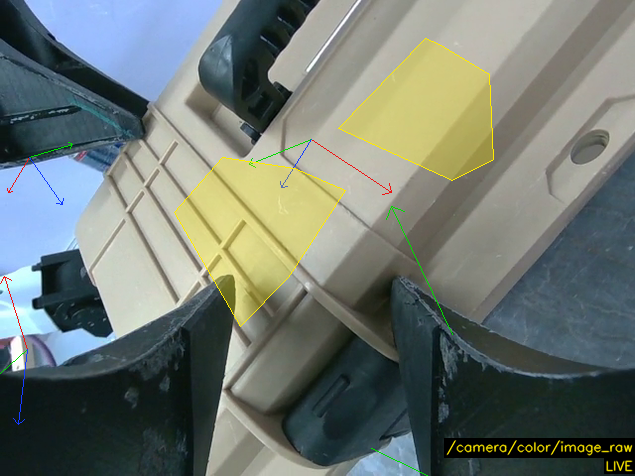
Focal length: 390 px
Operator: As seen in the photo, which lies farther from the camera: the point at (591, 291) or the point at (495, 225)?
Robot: point at (591, 291)
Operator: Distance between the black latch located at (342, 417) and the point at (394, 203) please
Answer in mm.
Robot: 78
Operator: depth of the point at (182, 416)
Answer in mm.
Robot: 90
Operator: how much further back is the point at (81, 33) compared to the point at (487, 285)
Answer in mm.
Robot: 401
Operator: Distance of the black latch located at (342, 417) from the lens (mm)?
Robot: 136
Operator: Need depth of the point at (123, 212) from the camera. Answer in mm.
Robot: 232
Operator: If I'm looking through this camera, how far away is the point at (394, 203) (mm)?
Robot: 137
